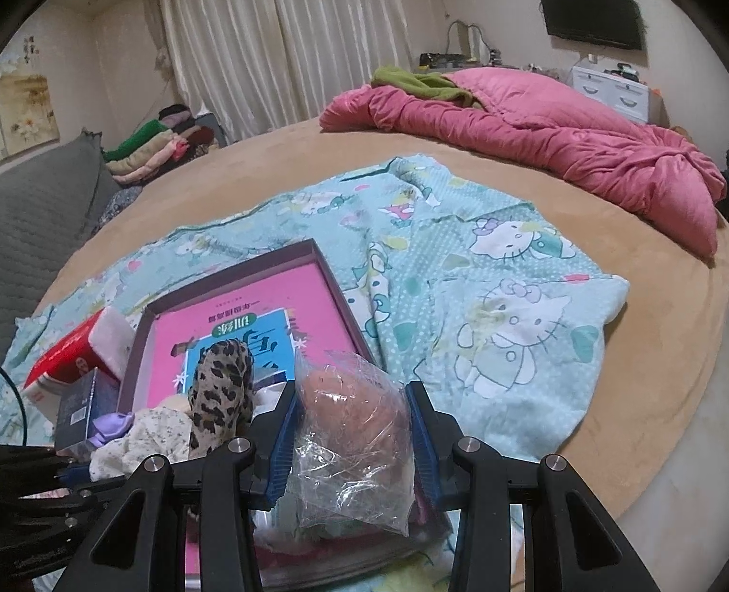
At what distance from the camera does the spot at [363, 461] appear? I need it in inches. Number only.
3.6

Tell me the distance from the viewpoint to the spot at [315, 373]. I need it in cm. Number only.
10.6

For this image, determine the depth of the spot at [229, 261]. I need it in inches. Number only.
15.4

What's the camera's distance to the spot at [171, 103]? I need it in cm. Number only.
178.2

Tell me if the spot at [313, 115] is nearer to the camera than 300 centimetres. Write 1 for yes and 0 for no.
1

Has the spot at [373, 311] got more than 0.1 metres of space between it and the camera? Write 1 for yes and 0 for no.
1

